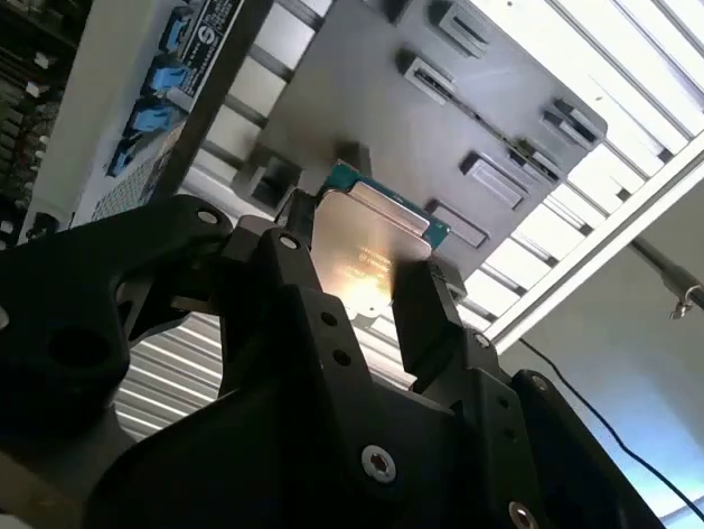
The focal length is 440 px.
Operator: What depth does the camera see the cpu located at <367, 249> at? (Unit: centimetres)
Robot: The z-distance from the camera to the cpu located at <367, 249> is 14.1 cm.
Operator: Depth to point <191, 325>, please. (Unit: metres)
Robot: The estimated depth of point <191, 325> from the camera is 0.435 m.
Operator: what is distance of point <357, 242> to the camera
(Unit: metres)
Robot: The distance from the camera to point <357, 242> is 0.138 m.
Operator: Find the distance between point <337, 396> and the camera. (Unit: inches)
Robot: From the lens, point <337, 396> is about 2.7 in away.
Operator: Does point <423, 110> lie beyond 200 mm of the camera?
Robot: Yes
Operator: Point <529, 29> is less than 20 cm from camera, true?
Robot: No
